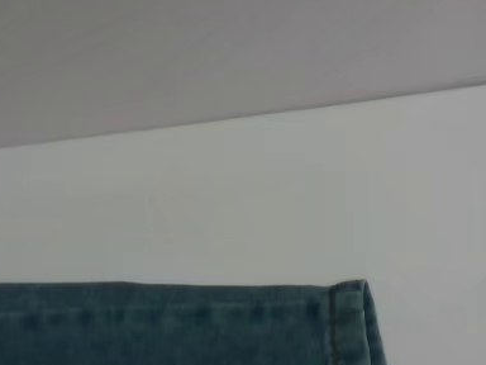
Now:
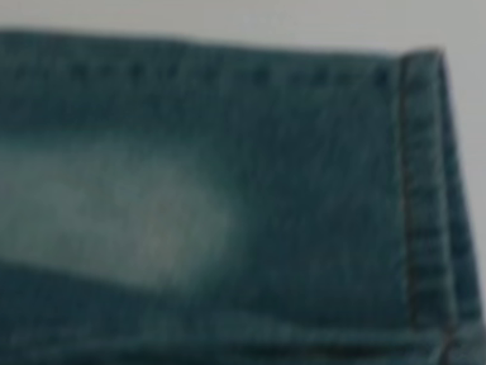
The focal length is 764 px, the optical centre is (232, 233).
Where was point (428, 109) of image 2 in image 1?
[358, 340]
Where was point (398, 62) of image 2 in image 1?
[327, 294]
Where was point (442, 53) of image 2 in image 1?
[366, 285]
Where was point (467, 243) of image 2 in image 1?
out of view
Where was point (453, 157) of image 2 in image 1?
out of view
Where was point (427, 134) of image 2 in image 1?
out of view
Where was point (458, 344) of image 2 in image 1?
out of view
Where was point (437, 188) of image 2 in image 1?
out of view
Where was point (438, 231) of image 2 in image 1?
out of view
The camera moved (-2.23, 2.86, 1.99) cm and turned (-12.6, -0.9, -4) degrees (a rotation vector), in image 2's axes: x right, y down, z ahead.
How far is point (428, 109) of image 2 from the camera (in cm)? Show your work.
Match in image 1: (358, 340)
Lens distortion: small
Without the rotation = (358, 340) rotated by (12.6, 0.9, 4) degrees = (368, 180)
Parallax in y = 180 − 109 = 71 px
Pixels from centre = 180 − 233 = -53 px
Depth = (focal length × move down − pixels from centre × move ahead) / parallax = (764 × 2.86 − (-53) × 1.99) / 71 = (2185.04 − (-105.47)) / 71 = 2290.51 / 71 = 32.3 cm
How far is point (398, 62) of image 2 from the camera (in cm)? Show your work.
Match in image 1: (327, 294)
Lens distortion: small
Without the rotation = (327, 294) rotated by (12.6, 0.9, 4) degrees = (341, 132)
Parallax in y = 132 − 62 = 70 px
Pixels from centre = 132 − 233 = -101 px
Depth = (focal length × move down − pixels from centre × move ahead) / parallax = (764 × 2.86 − (-101) × 1.99) / 70 = (2185.04 − (-200.99)) / 70 = 2386.03 / 70 = 34.1 cm
